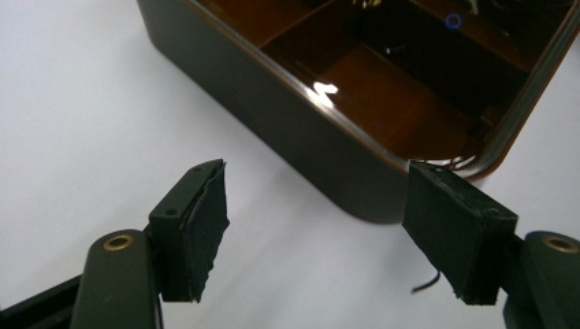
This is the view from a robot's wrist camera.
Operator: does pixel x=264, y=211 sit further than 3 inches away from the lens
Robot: yes
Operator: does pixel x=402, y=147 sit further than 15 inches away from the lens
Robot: no
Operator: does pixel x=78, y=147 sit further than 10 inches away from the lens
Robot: no
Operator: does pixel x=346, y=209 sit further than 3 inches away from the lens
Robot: yes
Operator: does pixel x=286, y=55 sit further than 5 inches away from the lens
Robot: yes
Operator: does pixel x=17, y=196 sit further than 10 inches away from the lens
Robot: no
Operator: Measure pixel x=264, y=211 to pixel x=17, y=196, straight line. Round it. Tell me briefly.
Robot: Approximately 5 inches.
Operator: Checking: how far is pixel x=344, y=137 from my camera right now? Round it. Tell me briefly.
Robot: Maybe 5 inches.
